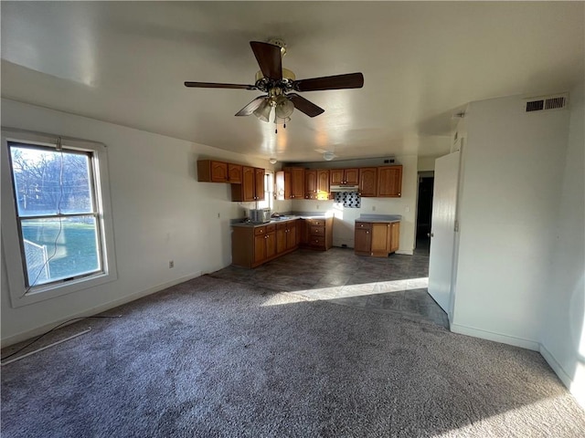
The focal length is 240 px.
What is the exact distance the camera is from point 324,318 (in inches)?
114

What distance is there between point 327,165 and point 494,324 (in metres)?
5.19

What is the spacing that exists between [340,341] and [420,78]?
8.27ft

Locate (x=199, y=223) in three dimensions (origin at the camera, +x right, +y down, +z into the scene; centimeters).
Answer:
(-174, 8, 443)

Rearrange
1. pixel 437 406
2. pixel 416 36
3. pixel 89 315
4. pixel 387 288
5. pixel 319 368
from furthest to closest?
pixel 387 288 → pixel 89 315 → pixel 319 368 → pixel 437 406 → pixel 416 36

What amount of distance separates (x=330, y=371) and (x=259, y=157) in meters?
4.95

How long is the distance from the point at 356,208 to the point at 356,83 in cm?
525

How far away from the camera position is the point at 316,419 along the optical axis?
159 centimetres

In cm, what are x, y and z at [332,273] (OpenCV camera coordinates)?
(78, 106, 462)

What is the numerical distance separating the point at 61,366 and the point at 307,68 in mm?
3272

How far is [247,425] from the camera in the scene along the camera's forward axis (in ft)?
5.11

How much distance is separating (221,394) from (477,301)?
2649mm

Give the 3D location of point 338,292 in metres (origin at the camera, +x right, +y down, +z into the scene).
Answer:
(0.72, 1.15, 3.69)

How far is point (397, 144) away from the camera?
14.9ft

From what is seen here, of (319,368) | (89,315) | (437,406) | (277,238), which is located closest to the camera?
(437,406)

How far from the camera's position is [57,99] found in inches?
91.5

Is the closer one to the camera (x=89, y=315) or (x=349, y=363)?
(x=349, y=363)

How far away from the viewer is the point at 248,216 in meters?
5.56

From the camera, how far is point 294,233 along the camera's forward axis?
6.44 m

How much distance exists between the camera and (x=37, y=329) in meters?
2.54

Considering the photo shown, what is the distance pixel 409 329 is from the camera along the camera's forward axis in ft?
8.70

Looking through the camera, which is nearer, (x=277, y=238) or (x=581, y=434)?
(x=581, y=434)
